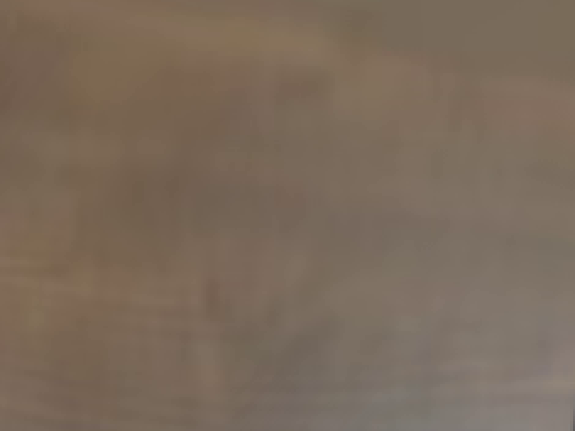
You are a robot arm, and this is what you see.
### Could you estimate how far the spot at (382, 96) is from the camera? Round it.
I'd estimate 22 inches.

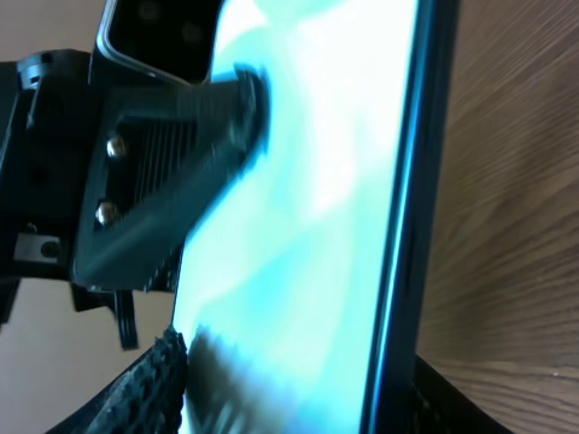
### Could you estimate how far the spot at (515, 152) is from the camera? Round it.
I'd estimate 11 inches.

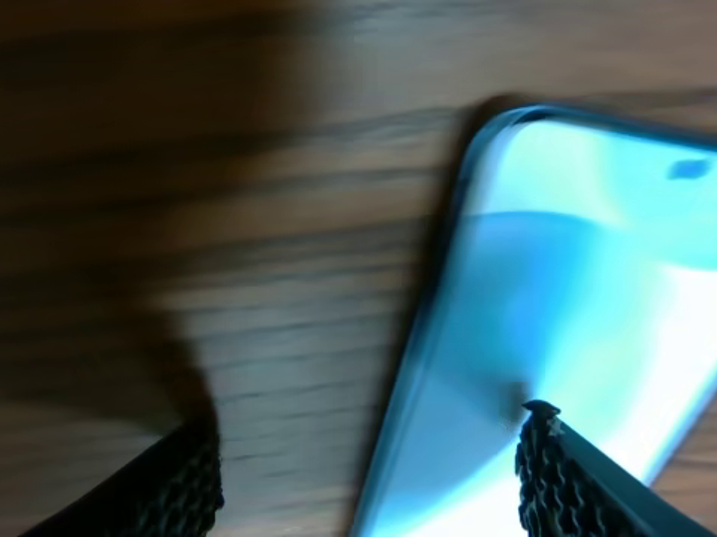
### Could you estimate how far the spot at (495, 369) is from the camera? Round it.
I'd estimate 4 inches.

